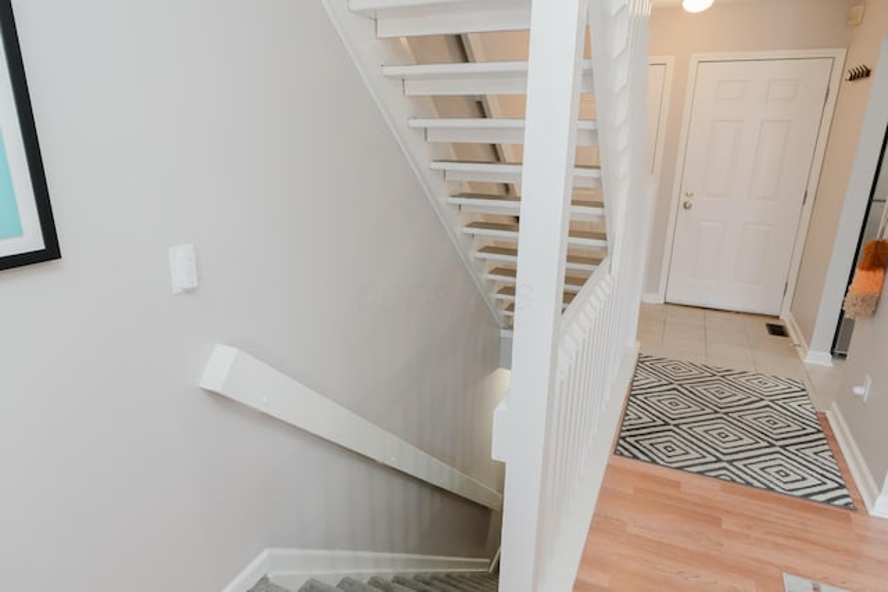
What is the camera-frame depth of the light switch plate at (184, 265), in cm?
128.1
